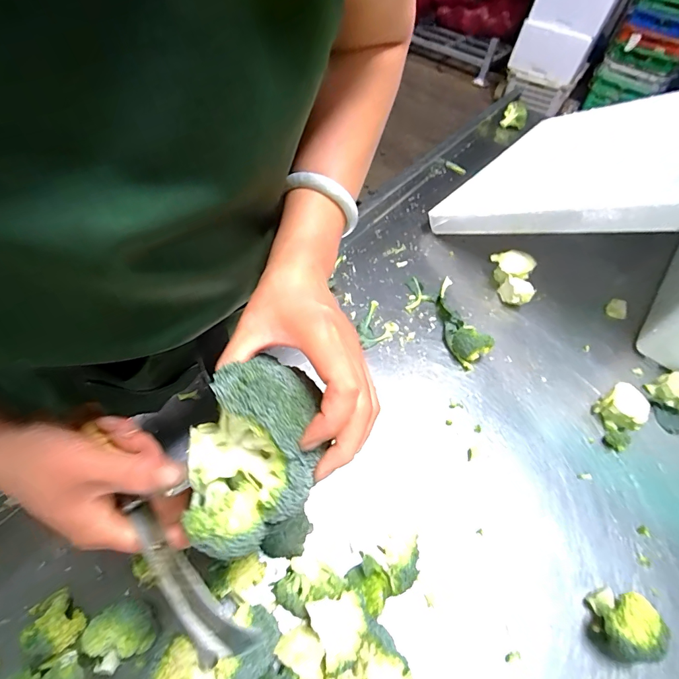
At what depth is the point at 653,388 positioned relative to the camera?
0.557 metres

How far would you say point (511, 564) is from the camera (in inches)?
16.27

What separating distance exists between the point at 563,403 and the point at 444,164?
21.83 inches

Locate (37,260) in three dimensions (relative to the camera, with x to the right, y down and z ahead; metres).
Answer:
(-0.127, -0.033, 0.161)

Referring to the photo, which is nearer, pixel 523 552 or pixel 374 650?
pixel 374 650

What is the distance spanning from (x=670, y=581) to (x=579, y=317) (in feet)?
1.181

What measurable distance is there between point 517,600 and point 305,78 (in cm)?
47.2

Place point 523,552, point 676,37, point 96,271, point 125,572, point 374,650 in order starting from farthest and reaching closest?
point 676,37, point 523,552, point 125,572, point 374,650, point 96,271

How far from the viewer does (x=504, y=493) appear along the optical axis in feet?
1.496

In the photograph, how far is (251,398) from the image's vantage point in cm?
21.8

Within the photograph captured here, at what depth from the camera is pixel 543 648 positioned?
377mm

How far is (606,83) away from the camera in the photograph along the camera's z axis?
220.6 cm

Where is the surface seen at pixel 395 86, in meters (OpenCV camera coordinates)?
(0.046, -0.209, 0.327)

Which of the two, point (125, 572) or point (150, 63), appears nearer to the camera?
point (150, 63)

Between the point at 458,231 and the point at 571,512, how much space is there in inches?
17.27

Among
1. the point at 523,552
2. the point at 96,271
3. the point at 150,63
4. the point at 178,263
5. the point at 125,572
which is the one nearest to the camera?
the point at 150,63

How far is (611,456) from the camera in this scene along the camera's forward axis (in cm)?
50.1

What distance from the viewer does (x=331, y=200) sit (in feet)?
1.006

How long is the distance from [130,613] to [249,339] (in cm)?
26.7

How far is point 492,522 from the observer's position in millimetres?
437

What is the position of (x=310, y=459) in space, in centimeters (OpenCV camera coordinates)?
(-1.7, 7.1, 23.5)

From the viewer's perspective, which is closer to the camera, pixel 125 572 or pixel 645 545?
pixel 125 572

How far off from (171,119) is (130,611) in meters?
0.376
